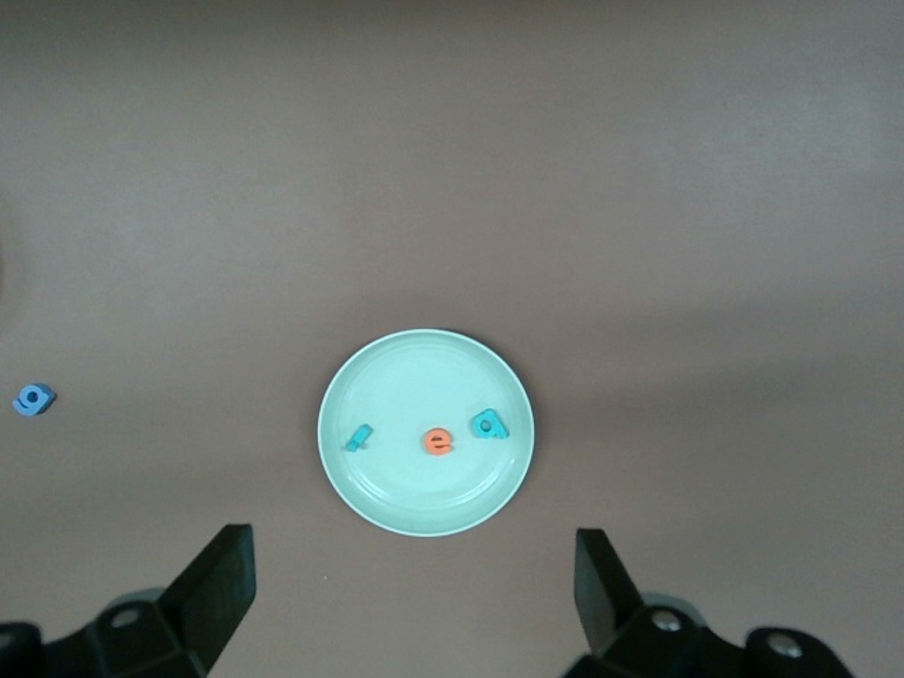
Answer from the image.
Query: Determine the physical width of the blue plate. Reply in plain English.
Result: 0.198 metres
